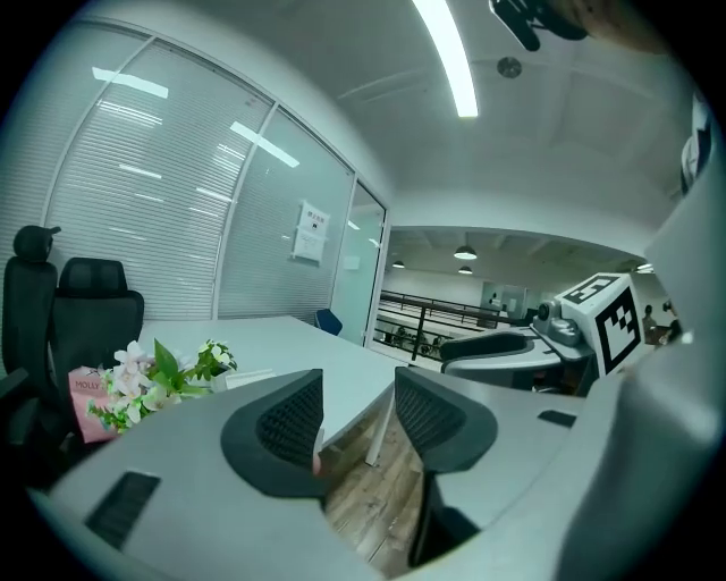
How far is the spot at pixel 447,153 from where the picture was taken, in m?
It's roughly 2.115 m from the lens.
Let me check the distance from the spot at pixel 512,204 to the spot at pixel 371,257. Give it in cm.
About 210.9 cm apart.
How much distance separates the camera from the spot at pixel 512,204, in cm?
Roughly 169.7 cm.
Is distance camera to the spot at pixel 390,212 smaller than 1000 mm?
nope
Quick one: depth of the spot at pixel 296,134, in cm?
109.2 cm, roughly.
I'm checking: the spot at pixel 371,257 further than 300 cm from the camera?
nope
